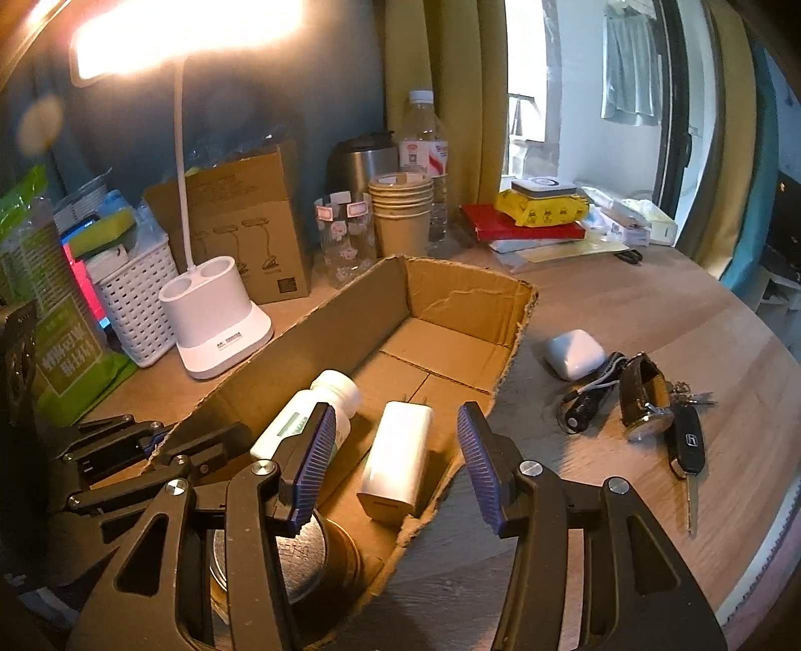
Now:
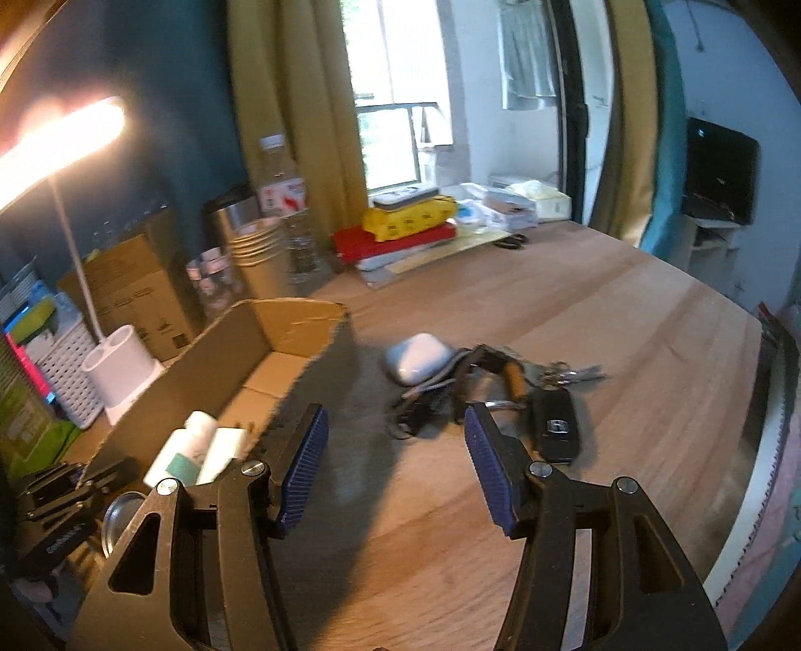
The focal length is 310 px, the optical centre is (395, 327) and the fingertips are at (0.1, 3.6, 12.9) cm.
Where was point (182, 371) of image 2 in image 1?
[319, 322]
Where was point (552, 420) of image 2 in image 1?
[688, 434]
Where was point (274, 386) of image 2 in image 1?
[422, 357]
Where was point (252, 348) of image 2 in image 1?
[394, 309]
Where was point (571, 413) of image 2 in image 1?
[700, 431]
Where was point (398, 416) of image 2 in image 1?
[569, 411]
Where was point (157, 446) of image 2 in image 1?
[272, 410]
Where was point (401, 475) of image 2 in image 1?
[568, 471]
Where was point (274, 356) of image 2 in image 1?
[415, 323]
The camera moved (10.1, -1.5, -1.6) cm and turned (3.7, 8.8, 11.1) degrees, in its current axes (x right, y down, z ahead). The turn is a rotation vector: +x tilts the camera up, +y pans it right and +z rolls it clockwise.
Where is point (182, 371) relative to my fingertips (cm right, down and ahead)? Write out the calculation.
Same point in image 1: (319, 322)
Lens distortion: too large to triangulate
Estimated depth ≈ 21.6 cm
Right of the camera ≈ -18.1 cm
Down from the camera ≈ 3.8 cm
Offset = (right, down, depth) - fingertips = (-18.1, 3.8, 21.6) - (0.1, 3.6, 12.9) = (-18.2, 0.2, 8.7) cm
If I closed now, would that point be between the fingertips? no
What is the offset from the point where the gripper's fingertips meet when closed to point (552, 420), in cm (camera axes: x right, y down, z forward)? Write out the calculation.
Same point in image 1: (688, 434)
Lens distortion: too large to triangulate
Estimated depth ≈ 18.6 cm
Right of the camera ≈ 10.8 cm
Down from the camera ≈ 6.4 cm
Offset = (right, down, depth) - fingertips = (10.8, 6.4, 18.6) - (0.1, 3.6, 12.9) = (10.7, 2.8, 5.7) cm
If I closed now, would that point be between the fingertips? no
